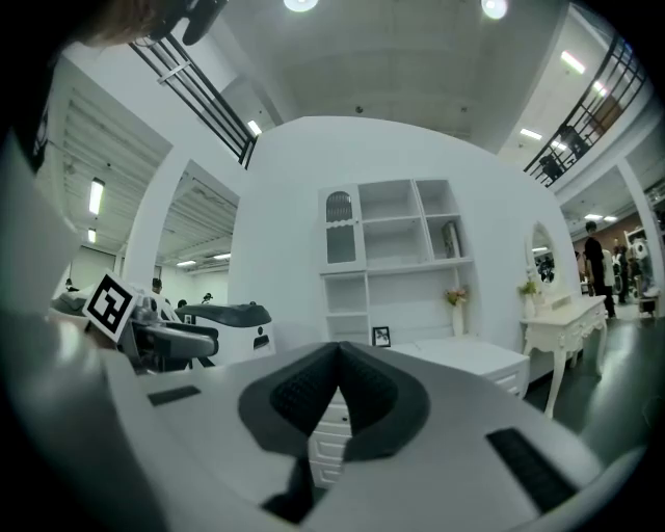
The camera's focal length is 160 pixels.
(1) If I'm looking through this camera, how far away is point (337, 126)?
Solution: About 160.8 cm.
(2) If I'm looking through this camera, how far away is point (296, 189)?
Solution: About 149.2 cm.
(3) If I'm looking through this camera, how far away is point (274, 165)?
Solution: About 167.5 cm.
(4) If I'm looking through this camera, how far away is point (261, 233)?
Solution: About 148.2 cm.
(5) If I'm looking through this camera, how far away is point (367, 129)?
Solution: About 149.5 cm.
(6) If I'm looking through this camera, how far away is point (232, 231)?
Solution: About 292.8 cm.
